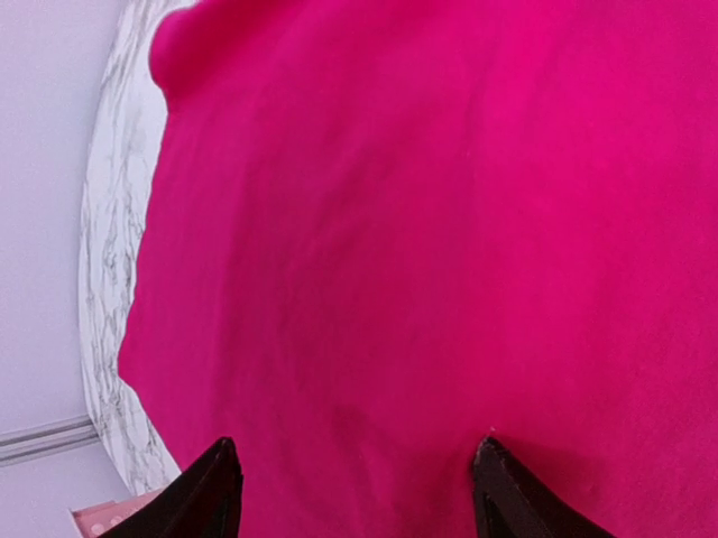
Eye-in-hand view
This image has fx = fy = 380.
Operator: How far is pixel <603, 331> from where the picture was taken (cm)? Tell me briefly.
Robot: 7.2 centimetres.
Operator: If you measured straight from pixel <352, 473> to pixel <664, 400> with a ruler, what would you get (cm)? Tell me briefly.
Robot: Estimated: 9.7 centimetres.
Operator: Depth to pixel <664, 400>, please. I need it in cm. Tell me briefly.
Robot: About 6.2 centimetres from the camera.
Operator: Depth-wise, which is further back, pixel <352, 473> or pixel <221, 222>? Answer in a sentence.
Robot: Pixel <221, 222> is further.
